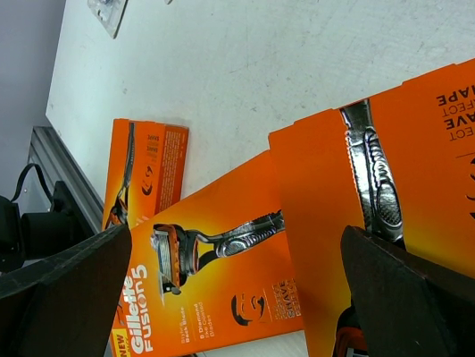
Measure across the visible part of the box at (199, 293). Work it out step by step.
Actual size ≈ 9.8 cm
Edges: (180, 201), (211, 348)
Size in the image = √((211 − 180)² + (348 − 201)²) = 150 px
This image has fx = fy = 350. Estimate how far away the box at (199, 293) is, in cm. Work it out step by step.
Distance = focal length × actual size / size in the image = 350 × 9.8 / 150 = 22.9 cm
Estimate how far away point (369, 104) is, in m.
0.148
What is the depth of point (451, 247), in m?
0.128
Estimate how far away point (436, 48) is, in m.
0.163
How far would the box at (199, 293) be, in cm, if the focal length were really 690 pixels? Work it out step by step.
Distance = focal length × actual size / size in the image = 690 × 9.8 / 150 = 45.1 cm
